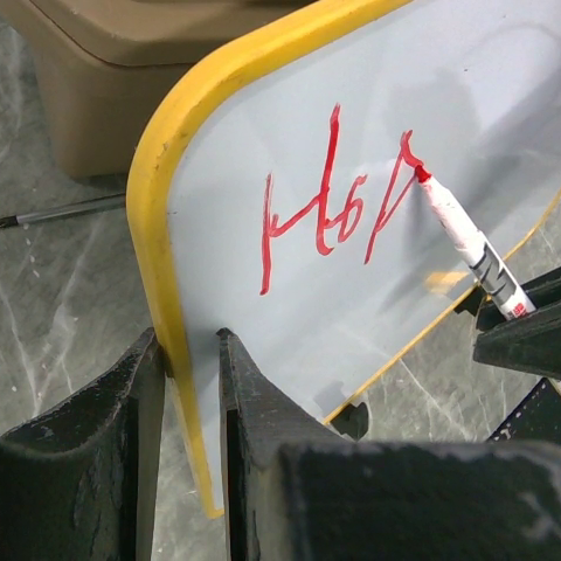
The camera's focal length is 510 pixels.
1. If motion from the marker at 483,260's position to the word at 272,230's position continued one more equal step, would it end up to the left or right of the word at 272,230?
left
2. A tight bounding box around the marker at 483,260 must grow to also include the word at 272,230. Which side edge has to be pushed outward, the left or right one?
left
